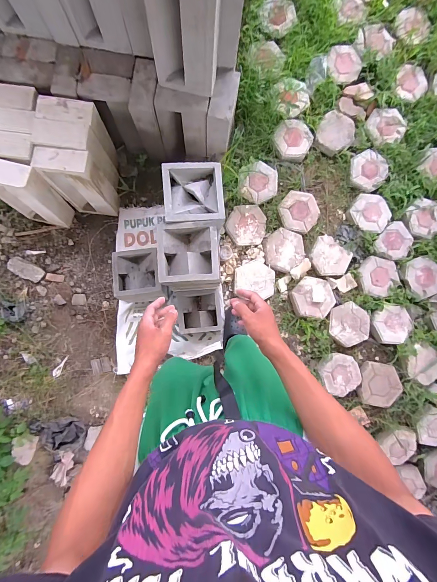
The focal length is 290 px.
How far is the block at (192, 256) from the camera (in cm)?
97.8
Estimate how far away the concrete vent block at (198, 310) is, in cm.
137.1
